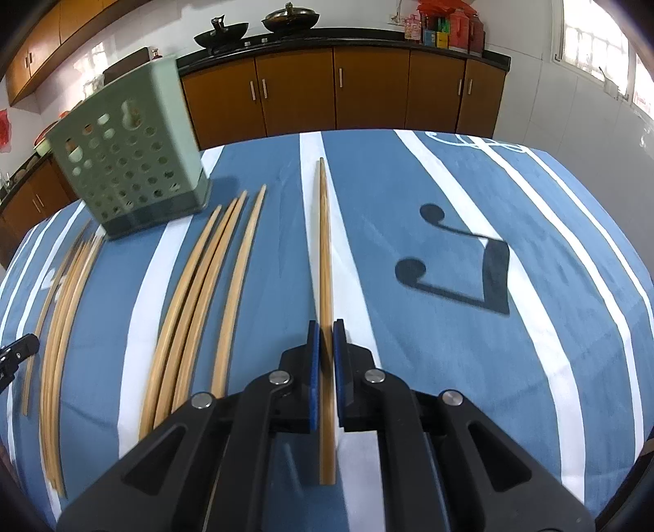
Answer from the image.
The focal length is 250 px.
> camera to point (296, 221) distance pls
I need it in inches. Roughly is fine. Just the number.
7
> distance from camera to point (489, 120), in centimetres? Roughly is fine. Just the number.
123
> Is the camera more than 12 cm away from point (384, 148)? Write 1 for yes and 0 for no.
1
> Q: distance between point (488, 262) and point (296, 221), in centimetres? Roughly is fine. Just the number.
15
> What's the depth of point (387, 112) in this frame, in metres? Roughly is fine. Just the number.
1.18
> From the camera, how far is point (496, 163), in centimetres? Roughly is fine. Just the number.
26
